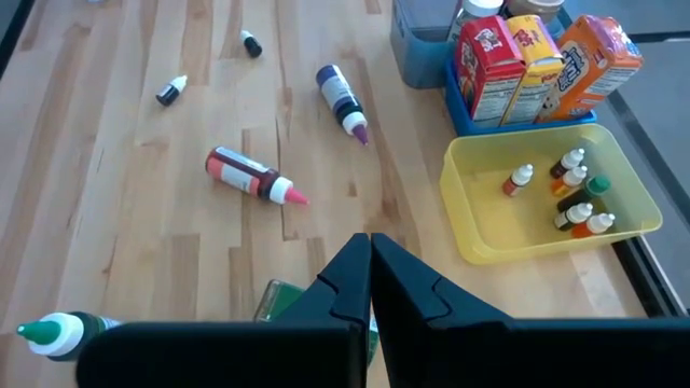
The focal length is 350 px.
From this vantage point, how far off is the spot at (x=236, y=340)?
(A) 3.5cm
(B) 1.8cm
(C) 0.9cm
A
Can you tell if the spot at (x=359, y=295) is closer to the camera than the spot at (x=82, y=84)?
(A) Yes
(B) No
A
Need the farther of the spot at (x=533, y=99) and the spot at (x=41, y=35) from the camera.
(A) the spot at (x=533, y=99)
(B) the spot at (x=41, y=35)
B
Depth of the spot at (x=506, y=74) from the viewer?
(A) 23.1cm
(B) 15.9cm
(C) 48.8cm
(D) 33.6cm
D
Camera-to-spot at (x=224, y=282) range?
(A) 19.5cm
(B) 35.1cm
B
